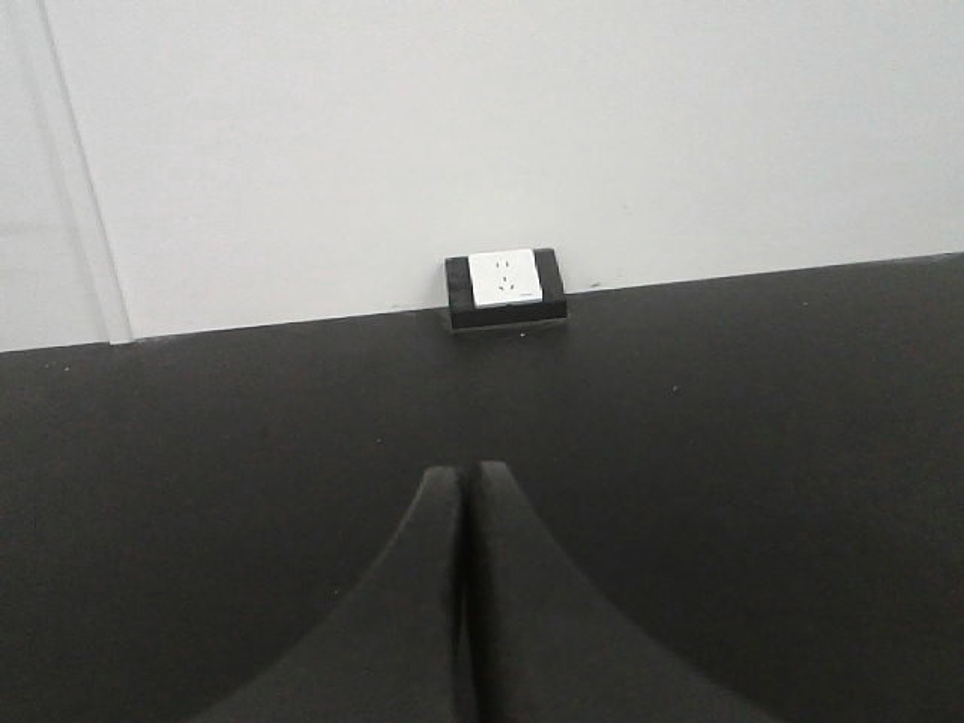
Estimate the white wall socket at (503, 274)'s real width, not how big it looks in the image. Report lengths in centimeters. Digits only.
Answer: 8.4
